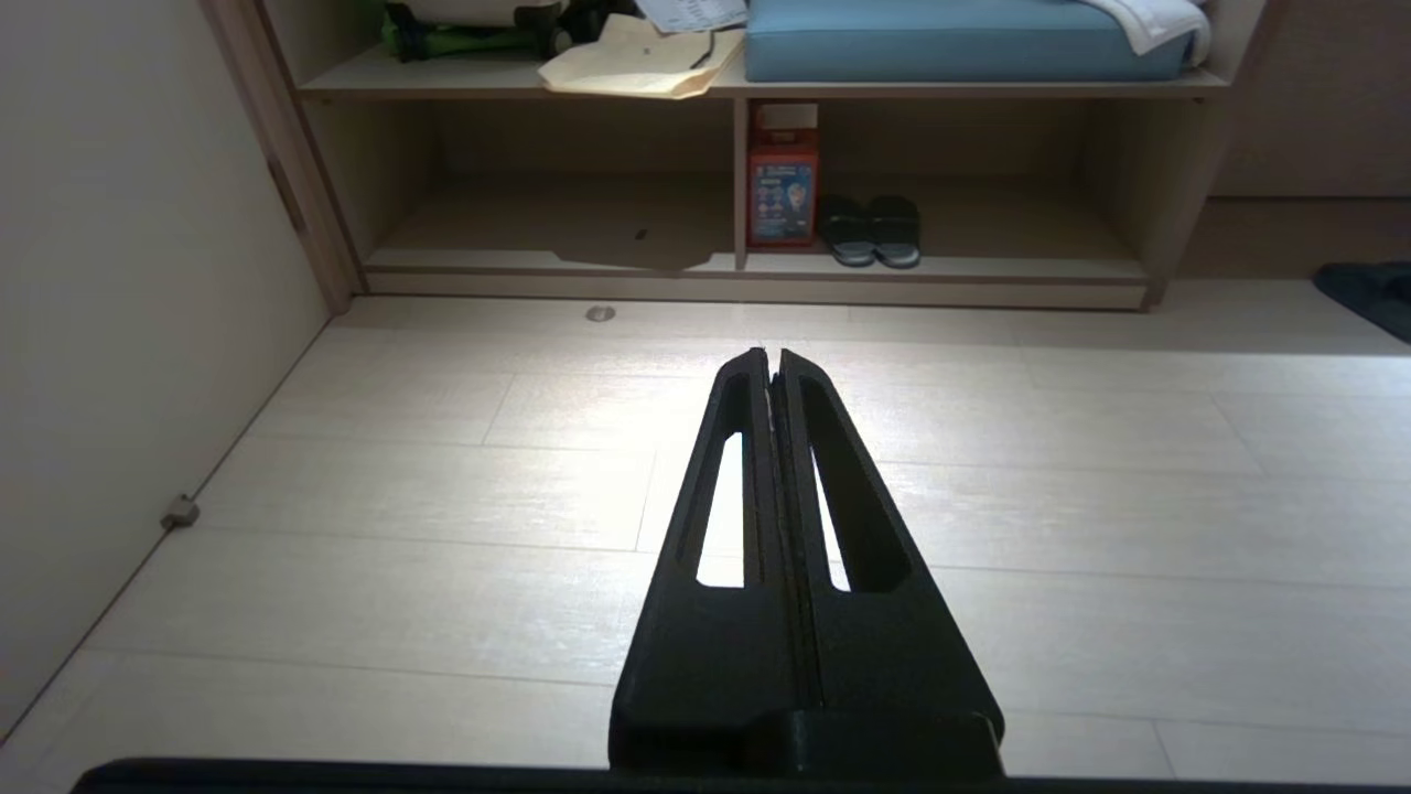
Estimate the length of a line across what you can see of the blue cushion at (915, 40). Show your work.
Real size ≈ 69.6 cm
Edges: (747, 40), (1188, 40)
Size in the image = 1188 − 747 = 441 px
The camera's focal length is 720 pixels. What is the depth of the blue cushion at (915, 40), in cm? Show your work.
Distance = focal length × real size ÷ size in the image = 720 × 69.6 ÷ 441 = 113.6 cm
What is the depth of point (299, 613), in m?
0.937
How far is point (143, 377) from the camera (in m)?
1.018
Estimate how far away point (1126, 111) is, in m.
1.459
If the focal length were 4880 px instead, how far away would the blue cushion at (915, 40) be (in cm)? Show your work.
Distance = focal length × real size ÷ size in the image = 4880 × 69.6 ÷ 441 = 770.2 cm
